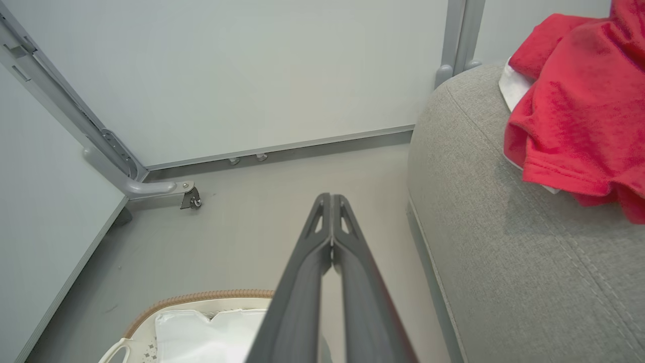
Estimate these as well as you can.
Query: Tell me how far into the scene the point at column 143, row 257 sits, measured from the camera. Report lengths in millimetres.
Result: Roughly 652 millimetres from the viewpoint.
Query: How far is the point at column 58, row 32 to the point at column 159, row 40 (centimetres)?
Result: 23.8 centimetres
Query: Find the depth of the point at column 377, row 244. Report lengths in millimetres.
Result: Approximately 555 millimetres.
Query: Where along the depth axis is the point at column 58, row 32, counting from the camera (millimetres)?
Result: Roughly 525 millimetres.
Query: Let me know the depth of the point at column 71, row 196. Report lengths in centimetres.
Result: I'd say 56.8 centimetres.
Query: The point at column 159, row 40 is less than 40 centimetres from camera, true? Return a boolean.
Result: false
